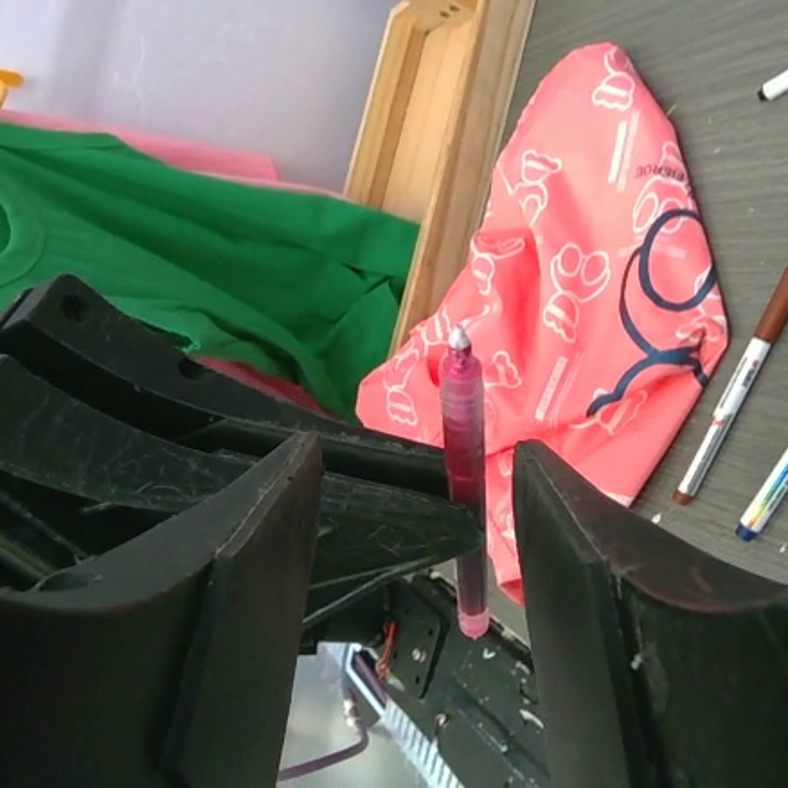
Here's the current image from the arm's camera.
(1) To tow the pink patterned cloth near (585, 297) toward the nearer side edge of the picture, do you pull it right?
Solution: yes
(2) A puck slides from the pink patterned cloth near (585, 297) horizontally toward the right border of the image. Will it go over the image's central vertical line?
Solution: no
